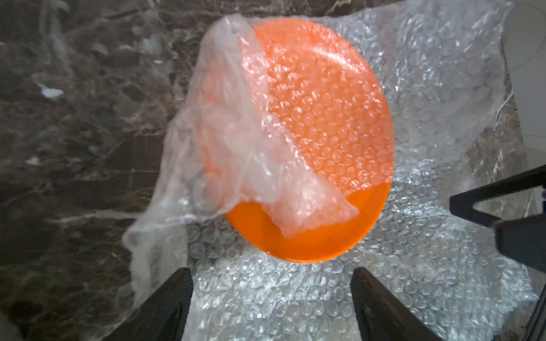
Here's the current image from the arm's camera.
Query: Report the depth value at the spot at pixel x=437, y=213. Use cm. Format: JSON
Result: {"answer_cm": 21.4}
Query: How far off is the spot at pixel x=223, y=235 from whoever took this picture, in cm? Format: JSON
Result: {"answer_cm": 12.0}
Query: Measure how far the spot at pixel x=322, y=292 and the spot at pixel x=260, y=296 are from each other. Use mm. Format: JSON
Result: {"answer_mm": 52}
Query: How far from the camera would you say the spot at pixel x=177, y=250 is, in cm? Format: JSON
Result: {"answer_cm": 11.0}
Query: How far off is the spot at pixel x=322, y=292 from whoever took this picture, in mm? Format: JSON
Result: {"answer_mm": 148}
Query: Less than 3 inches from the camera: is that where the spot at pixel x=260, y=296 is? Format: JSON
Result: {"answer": false}
